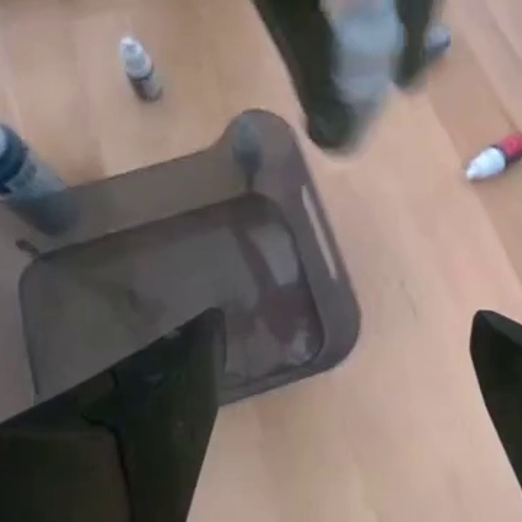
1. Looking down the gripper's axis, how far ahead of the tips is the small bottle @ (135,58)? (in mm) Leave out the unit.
236
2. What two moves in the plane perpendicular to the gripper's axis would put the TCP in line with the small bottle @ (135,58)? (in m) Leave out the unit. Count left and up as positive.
+0.126, +0.072
